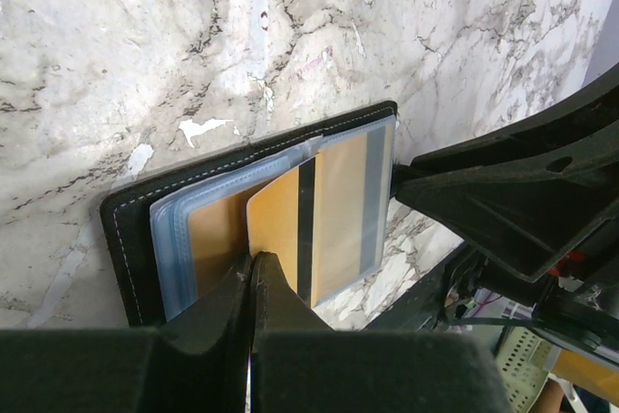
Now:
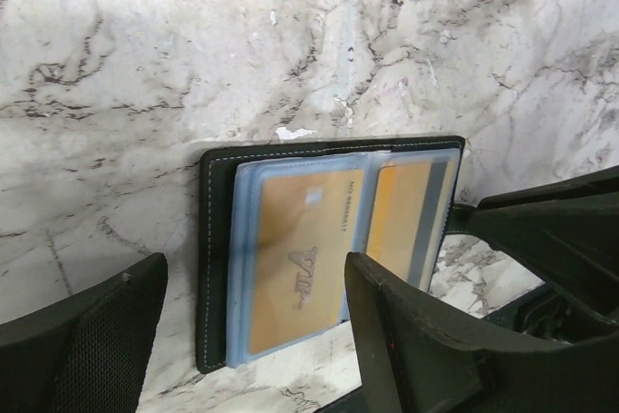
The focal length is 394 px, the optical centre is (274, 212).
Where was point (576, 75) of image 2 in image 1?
[492, 34]
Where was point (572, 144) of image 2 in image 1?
[488, 104]
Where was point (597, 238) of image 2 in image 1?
[529, 209]
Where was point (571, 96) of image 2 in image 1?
[488, 56]
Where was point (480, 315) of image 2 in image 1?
[412, 281]
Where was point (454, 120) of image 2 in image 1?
[383, 90]
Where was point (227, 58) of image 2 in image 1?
[96, 34]
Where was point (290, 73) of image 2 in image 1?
[189, 50]
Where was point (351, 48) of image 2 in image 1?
[264, 13]
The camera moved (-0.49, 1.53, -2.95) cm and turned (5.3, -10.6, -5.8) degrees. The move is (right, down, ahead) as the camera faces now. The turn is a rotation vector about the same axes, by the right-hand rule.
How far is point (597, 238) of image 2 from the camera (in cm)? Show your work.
Same point in image 1: (529, 209)
Lens distortion: small
With the camera's turn undone = (529, 209) rotated by (-5.3, 10.6, 5.8) degrees = (647, 282)
Shift in x = 647 - 597 = 50 px
Pixels from centre = 647 - 274 = 373 px
Depth = (focal length * move right - pixels from centre * move ahead) / shift = (394 * (-0.49) - 373 * (-2.95)) / 50 = (-193.06 - (-1100.35)) / 50 = 907.29 / 50 = 18.1 cm
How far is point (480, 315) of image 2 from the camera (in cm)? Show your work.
Same point in image 1: (412, 281)
Lens distortion: small
With the camera's turn undone = (412, 281) rotated by (-5.3, 10.6, 5.8) degrees = (494, 346)
Shift in y = 346 - 315 = 31 px
Pixels from centre = 346 - 212 = 134 px
Depth = (focal length * move down - pixels from centre * move ahead) / shift = (394 * 1.53 - 134 * (-2.95)) / 31 = (602.82 - (-395.3)) / 31 = 998.12 / 31 = 32.2 cm
